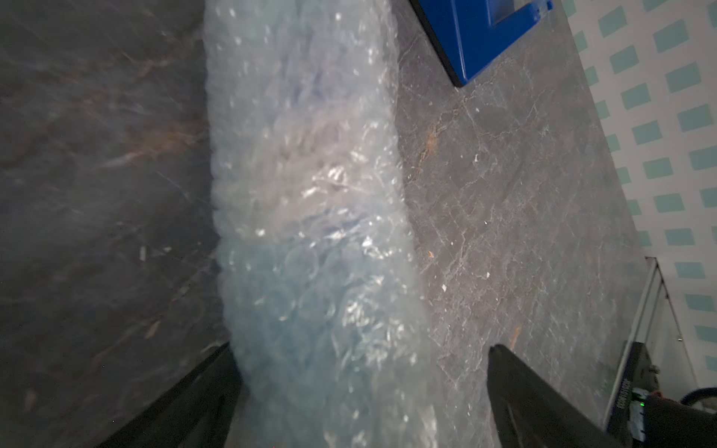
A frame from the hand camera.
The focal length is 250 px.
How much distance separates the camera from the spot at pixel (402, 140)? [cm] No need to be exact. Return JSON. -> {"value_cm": 18}
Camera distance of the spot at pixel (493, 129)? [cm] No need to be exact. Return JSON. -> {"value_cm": 24}
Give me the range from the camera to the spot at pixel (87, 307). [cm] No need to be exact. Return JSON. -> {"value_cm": 9}
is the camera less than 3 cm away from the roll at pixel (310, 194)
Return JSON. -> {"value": false}
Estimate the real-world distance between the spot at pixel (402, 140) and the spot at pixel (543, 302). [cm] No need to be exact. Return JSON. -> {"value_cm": 21}
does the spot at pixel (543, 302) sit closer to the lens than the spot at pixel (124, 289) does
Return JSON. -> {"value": false}
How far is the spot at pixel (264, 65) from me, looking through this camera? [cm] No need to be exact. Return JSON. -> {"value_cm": 8}
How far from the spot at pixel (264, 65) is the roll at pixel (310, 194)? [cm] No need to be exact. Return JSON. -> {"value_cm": 4}
